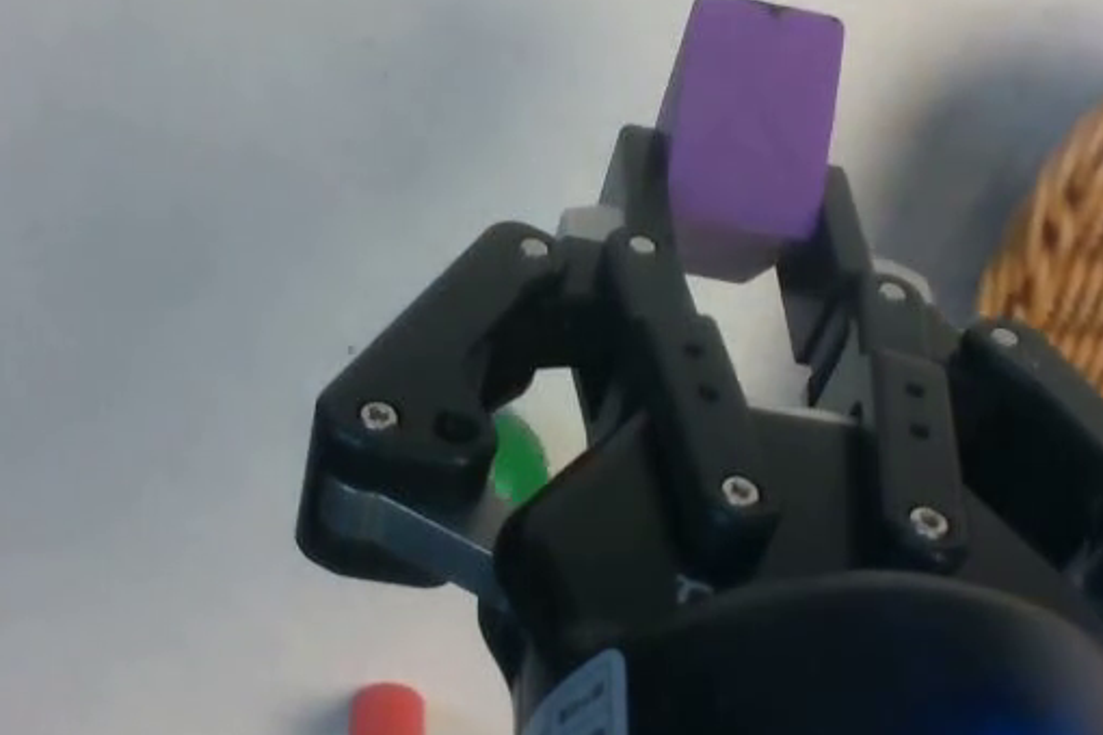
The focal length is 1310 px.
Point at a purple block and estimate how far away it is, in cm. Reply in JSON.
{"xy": [749, 109], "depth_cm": 21.9}
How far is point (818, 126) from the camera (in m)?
0.22
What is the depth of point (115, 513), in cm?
44.0
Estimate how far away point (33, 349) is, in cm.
39.9
